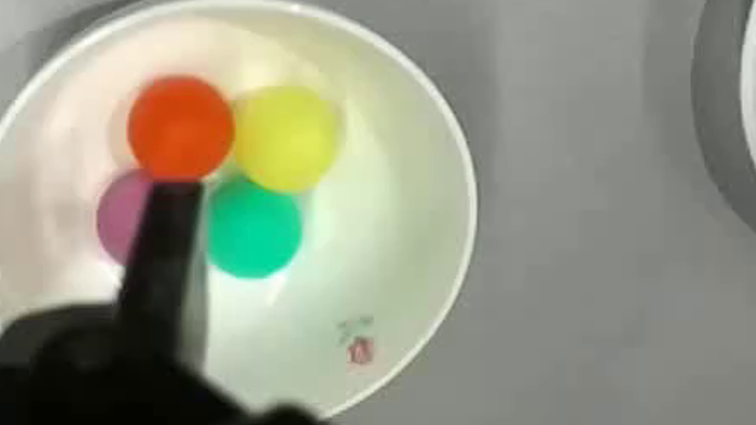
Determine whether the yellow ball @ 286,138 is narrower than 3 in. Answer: Yep.
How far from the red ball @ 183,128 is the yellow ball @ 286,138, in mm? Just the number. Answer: 38
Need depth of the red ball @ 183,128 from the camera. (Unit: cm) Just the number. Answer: 45.5
